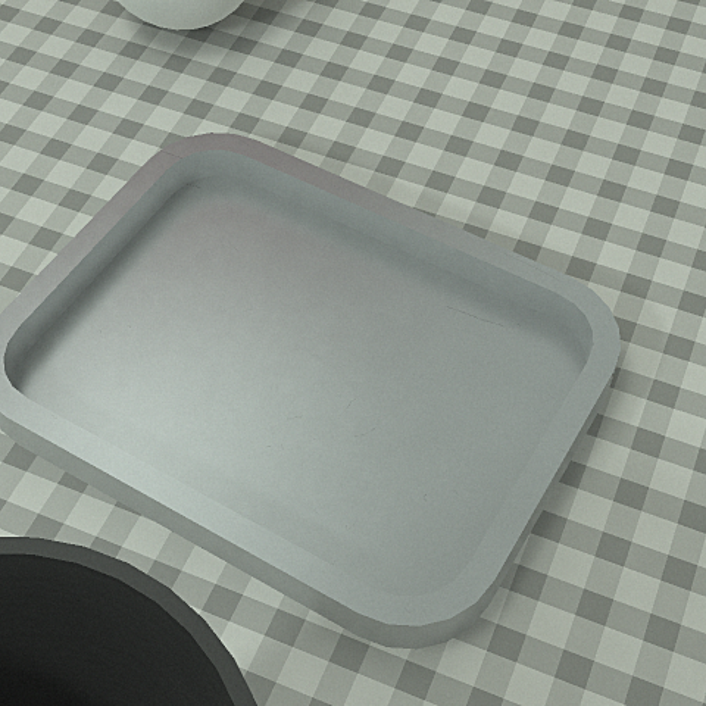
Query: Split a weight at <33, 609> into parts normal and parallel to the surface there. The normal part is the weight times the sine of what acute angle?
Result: About 8 degrees.
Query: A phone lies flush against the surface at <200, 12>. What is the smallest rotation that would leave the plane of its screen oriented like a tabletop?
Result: About 71 degrees.
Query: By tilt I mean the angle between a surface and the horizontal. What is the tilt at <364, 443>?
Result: About 0 degrees.
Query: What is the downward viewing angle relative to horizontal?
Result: About 55 degrees.
